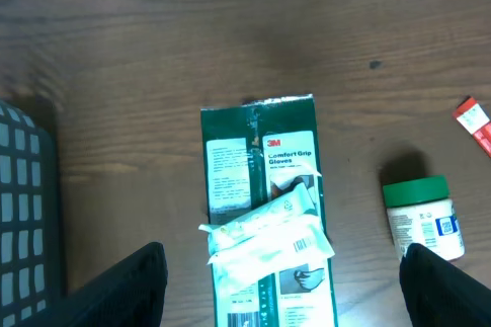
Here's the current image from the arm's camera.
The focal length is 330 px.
<question>Given the gripper's current pointing direction, how far ahead of the fingertips is the red snack packet at (x=471, y=114)?</question>
<answer>11.8 in</answer>
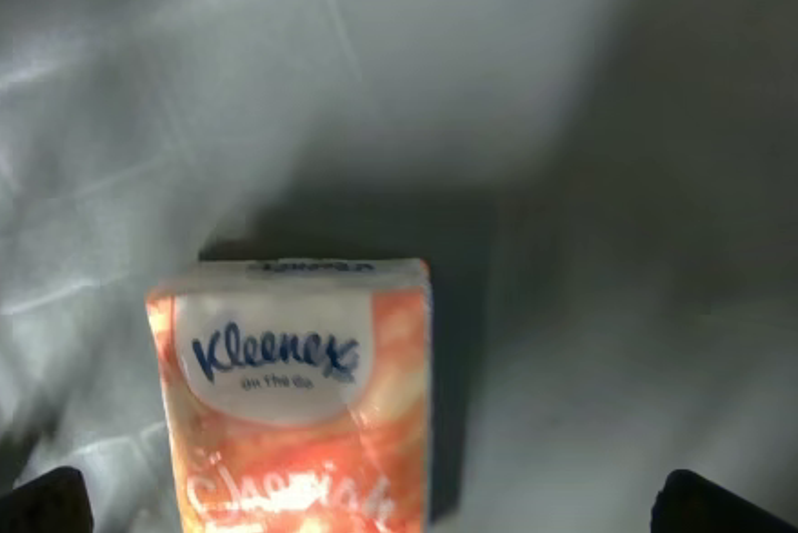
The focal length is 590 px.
<question>Given the gripper's current pointing direction, how far ahead of the fingertips is the orange box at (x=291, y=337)?</question>
<answer>0.6 in</answer>
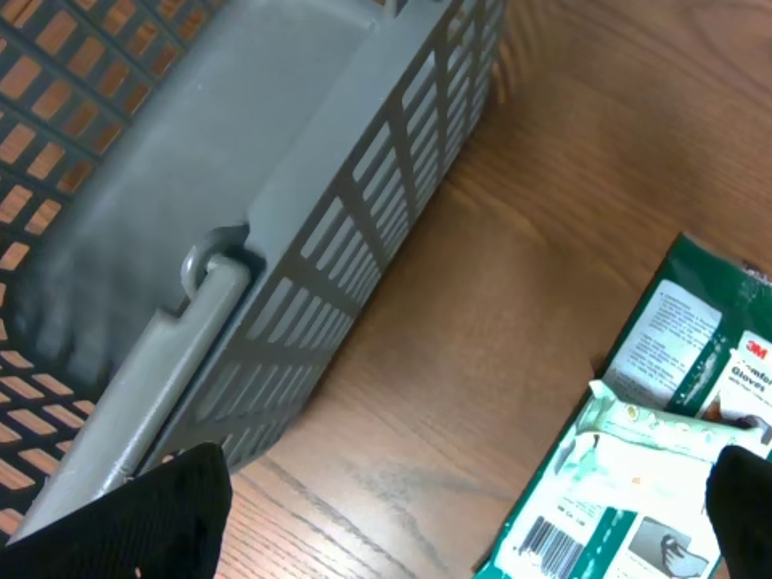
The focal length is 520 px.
<question>Given the gripper's current pointing direction, how far ahead of the fingertips is the basket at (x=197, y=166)?</question>
<answer>13.0 in</answer>
